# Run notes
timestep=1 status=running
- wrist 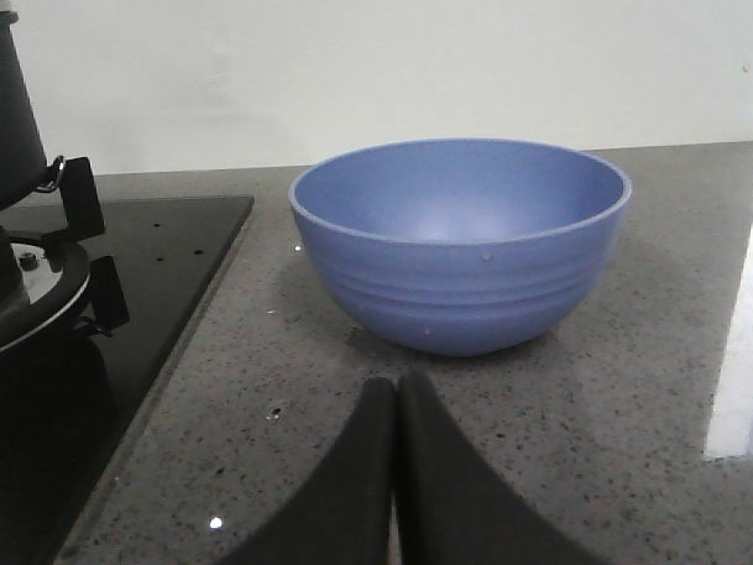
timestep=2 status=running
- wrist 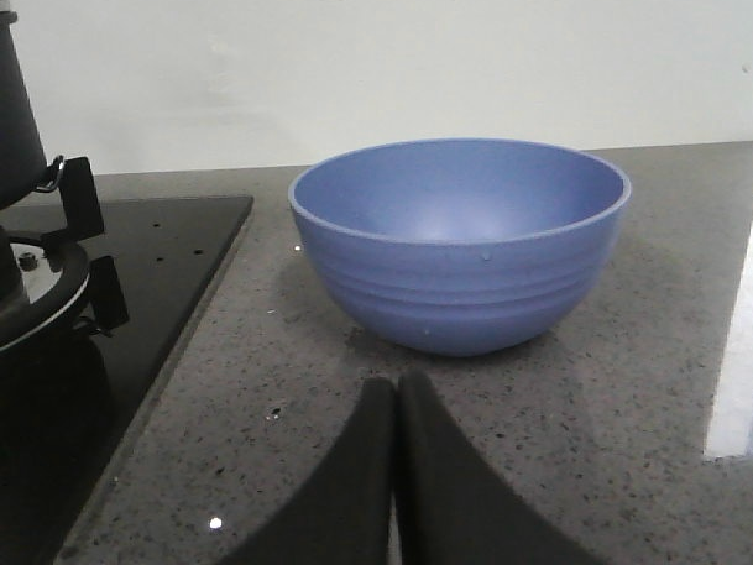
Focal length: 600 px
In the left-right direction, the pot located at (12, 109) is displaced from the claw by 18 cm left.
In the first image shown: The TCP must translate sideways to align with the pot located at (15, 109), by 18 cm left.
